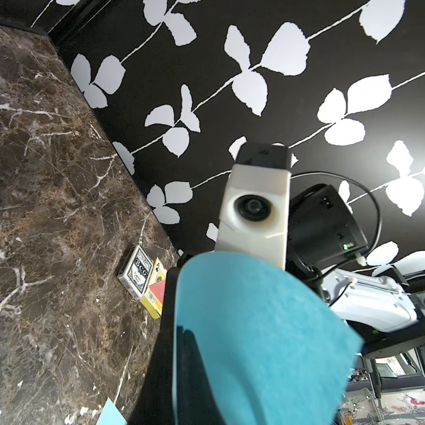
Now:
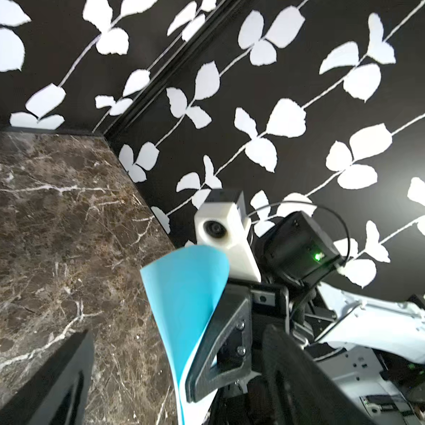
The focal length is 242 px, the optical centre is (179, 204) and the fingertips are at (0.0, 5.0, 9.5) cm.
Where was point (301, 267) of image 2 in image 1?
[321, 253]
